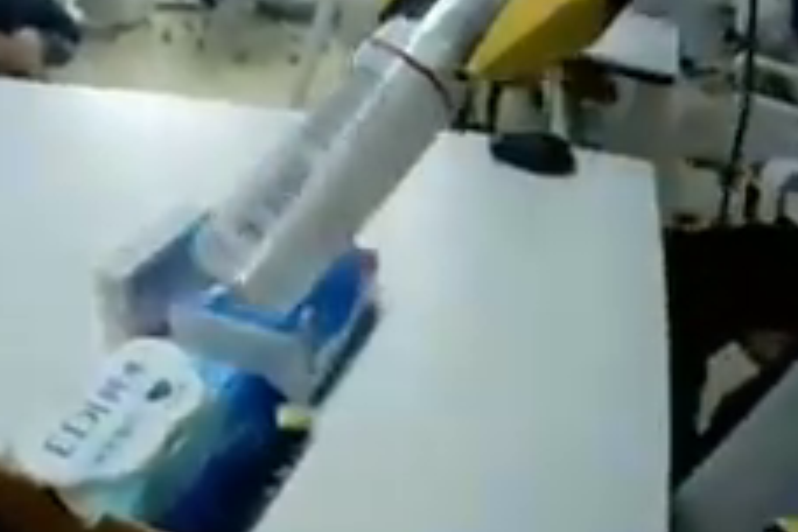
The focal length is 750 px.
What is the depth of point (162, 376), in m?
0.366
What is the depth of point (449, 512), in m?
0.372
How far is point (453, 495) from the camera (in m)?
0.384
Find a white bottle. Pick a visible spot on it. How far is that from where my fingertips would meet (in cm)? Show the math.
Where the fingertips would meet: at (315, 507), depth ~ 12.4 cm
White bottle: at (292, 215), depth ~ 19.8 cm
Ahead = object depth - fingertip depth = 19.8 - 12.4 = 7.4 cm
Right of the fingertips ~ -0.8 cm
Down from the fingertips ~ -5.2 cm
Total distance = sqrt(ahead**2 + right**2 + down**2) = sqrt(7.4**2 + (-0.8)**2 + (-5.2)**2) = 9.1 cm
